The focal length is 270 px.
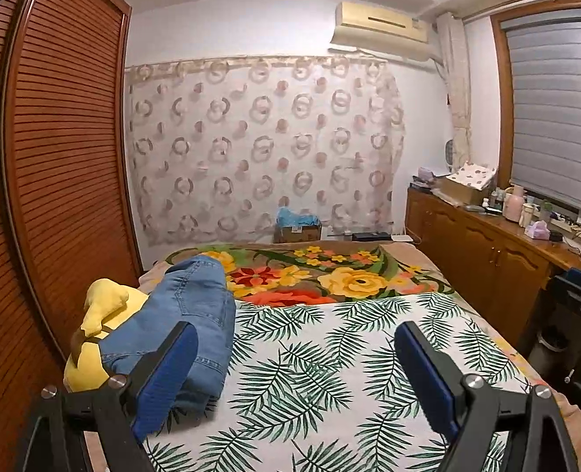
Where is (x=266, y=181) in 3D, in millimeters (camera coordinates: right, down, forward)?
(-191, -424, 2095)

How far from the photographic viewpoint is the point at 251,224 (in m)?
2.19

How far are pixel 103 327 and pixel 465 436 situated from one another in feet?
2.39

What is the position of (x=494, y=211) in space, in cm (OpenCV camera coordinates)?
(139.7, -19.6, 147.7)

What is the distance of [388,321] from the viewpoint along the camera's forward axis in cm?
50.6

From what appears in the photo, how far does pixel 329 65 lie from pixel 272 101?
1.791 feet

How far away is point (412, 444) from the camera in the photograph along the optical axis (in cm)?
24.6

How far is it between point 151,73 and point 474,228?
8.505 feet

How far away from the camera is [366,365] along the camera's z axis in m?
0.40

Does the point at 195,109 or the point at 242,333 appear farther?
the point at 195,109

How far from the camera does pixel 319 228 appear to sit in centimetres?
204.6

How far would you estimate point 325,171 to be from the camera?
2118 mm

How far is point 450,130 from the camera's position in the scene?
2069 mm

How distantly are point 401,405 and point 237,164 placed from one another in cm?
197.3

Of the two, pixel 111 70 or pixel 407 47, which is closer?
pixel 111 70

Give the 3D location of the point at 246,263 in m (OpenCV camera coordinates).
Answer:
(-0.223, 0.136, 1.351)

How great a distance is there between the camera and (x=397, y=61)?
1.84 m

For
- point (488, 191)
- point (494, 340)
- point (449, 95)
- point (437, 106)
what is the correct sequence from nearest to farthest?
1. point (494, 340)
2. point (488, 191)
3. point (449, 95)
4. point (437, 106)

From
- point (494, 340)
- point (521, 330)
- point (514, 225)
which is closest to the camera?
point (494, 340)

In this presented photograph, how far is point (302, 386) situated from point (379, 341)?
17.3cm

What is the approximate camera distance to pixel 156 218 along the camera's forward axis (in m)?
2.06

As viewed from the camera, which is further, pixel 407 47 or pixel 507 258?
pixel 407 47

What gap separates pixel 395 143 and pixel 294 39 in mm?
1198
